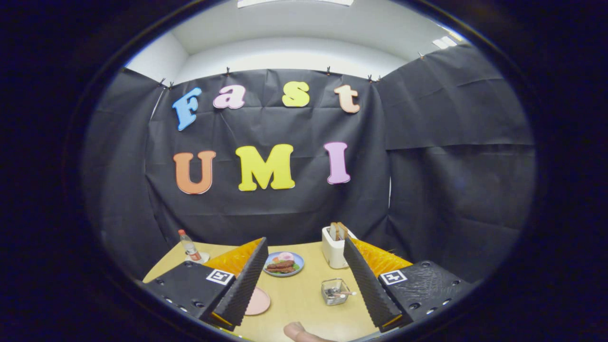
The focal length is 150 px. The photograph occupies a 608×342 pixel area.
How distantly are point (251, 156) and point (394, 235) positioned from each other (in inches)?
45.74

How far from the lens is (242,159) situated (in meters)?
0.886

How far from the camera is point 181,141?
781 mm

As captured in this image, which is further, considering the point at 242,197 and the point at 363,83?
the point at 363,83

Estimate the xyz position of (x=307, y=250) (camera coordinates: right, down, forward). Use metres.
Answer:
(-0.008, 0.476, 0.732)

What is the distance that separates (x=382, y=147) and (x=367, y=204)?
0.474 metres

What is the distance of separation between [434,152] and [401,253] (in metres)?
0.791

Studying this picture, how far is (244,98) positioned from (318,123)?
1.858 feet

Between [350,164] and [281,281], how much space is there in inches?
34.80

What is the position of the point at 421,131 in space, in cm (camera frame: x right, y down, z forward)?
(65.1, -27.8, 66.7)

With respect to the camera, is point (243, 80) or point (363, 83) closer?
point (243, 80)

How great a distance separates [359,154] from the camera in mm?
1012

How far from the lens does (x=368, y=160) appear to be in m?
0.992

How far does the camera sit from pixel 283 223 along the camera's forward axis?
0.916 m

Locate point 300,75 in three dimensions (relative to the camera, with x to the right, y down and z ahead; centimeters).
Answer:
(-6.2, -86.7, 94.1)

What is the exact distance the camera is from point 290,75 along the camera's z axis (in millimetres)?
925

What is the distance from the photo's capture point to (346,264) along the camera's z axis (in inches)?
20.27

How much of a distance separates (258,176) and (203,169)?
388 mm

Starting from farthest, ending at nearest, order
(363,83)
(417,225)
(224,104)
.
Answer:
(363,83)
(224,104)
(417,225)

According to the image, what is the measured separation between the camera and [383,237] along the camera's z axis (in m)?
0.984

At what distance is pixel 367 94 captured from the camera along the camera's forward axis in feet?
3.266

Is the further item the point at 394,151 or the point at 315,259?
the point at 394,151

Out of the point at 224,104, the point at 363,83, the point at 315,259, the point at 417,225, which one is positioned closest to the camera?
the point at 315,259
